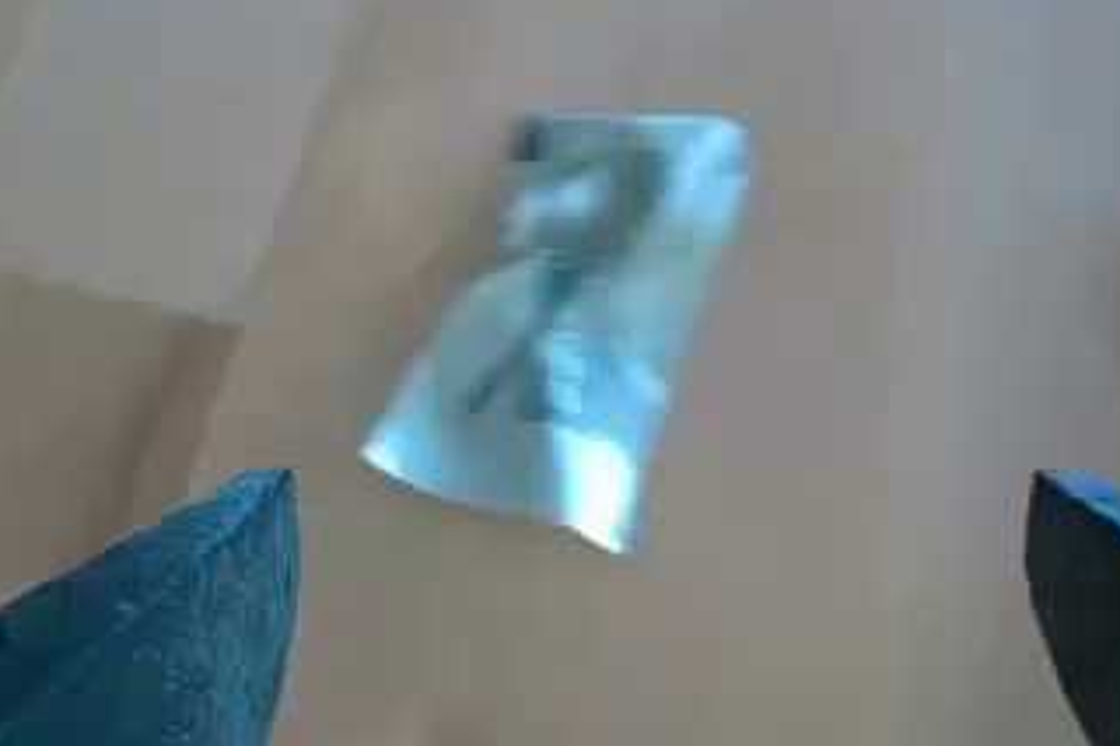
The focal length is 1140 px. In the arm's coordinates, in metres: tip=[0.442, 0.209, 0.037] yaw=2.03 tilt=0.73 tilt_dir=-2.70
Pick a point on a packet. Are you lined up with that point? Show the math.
Packet: pixel (572, 323)
Going straight down, the gripper lands at: (645, 574)
Gap right in the picture ≈ -0.010 m
Gap up in the picture ≈ 0.031 m
Picture right, in the arm's axes = (cos(yaw), sin(yaw)) = (cos(2.03), sin(2.03)) = (-0.443, 0.896)
Picture up, in the arm's axes = (-sin(yaw), cos(yaw)) = (-0.896, -0.443)
Move = gap right × picture right + gap up × picture up = -0.010 × (-0.443, 0.896) + 0.031 × (-0.896, -0.443) = (-0.023, -0.023) m
Goal = tip + move = (0.442, 0.209) + (-0.023, -0.023) = (0.419, 0.186) m
Distance to move = √((-0.023)² + (-0.023)²) = 0.033 m
Lined up (within 0.02 m)? 0.033 ≥ 0.02, so no
